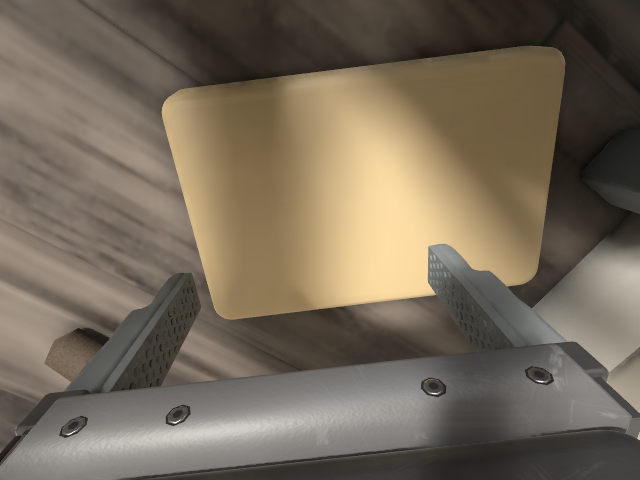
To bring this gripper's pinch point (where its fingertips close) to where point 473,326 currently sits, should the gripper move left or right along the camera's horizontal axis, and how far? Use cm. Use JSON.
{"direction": "right", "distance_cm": 5.7}

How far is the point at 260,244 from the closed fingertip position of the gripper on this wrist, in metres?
0.122

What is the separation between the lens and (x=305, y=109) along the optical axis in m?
0.239

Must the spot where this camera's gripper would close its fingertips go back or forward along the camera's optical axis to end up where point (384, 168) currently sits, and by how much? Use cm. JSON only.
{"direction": "forward", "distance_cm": 9.4}

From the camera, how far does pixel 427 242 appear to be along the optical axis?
0.281 meters

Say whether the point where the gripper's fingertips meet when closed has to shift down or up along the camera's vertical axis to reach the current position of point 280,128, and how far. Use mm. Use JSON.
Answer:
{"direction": "up", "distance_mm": 98}

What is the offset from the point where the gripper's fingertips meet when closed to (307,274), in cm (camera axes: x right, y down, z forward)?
(-0.7, 1.1, 12.5)

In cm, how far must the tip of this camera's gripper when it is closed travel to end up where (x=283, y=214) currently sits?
11.4

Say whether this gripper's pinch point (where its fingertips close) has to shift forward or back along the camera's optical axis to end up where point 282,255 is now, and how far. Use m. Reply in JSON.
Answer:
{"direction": "forward", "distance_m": 0.117}

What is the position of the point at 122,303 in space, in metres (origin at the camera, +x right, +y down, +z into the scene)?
(-0.196, 0.063, 0.336)

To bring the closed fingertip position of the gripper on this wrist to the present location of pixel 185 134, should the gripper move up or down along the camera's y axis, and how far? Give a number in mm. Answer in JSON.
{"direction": "up", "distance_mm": 93}

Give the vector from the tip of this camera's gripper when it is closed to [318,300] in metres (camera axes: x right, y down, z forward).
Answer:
(0.002, 0.035, 0.135)

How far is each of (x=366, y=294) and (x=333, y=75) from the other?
0.578 feet

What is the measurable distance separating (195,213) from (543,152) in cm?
27.0

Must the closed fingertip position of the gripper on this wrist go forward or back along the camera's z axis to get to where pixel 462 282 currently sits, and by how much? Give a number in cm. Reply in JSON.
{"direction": "back", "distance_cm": 3.8}

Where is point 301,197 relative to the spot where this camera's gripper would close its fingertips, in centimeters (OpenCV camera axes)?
(-1.1, -5.1, 10.0)

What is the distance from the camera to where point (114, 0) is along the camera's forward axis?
0.802ft

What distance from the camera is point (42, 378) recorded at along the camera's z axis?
14.41 inches

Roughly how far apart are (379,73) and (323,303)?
0.612ft

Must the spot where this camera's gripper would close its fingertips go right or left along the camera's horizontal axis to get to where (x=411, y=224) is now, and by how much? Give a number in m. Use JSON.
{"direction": "right", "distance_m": 0.078}
